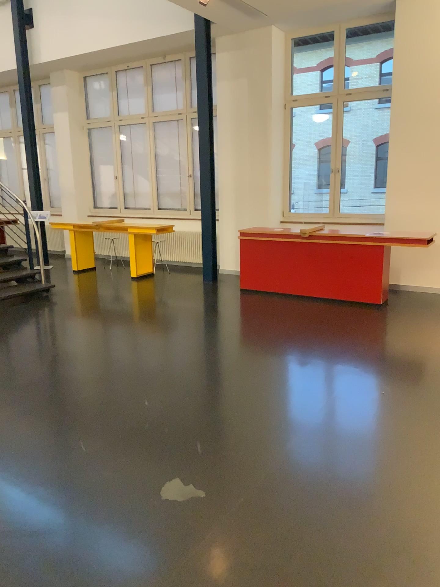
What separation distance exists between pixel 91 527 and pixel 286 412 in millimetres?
1538

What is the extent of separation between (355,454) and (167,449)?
1.10 meters

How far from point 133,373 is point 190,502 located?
5.86ft

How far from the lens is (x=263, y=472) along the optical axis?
2666 mm

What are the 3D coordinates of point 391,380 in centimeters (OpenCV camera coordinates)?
(135, 73, 380)

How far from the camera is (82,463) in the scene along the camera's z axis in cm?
278

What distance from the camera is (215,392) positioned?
3.72m

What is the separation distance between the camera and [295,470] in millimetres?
2676

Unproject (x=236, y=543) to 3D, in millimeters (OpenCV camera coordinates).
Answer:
(74, 1123, 2137)

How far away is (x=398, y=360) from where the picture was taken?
420 cm

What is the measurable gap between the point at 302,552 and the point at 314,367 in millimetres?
2167

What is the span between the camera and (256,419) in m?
3.27

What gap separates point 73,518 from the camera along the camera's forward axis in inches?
91.3

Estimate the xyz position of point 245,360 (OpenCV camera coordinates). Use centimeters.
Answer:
(23, 65, 437)

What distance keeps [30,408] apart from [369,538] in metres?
2.42

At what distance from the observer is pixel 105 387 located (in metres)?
3.81

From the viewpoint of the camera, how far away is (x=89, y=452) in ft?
9.50
